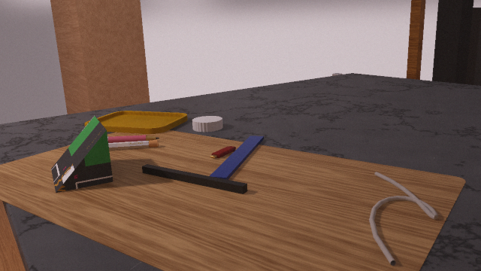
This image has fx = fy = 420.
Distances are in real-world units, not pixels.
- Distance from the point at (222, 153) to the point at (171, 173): 10 centimetres
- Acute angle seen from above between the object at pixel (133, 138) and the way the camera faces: 89°
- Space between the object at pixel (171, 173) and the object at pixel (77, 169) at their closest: 4 centimetres
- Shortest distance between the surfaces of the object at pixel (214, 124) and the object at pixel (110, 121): 3 centimetres
